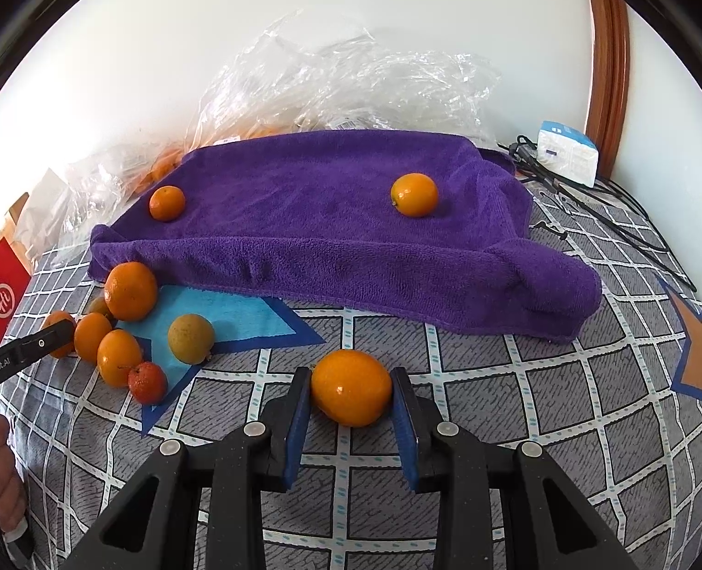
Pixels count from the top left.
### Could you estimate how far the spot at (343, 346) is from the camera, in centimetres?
13.9 centimetres.

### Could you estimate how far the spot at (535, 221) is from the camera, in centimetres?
19.9 centimetres.

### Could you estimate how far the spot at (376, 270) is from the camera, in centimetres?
13.6 centimetres.

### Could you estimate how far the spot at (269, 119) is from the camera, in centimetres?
35.0 centimetres.

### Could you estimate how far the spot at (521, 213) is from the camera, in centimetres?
17.4 centimetres.

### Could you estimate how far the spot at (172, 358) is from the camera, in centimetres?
13.9 centimetres.

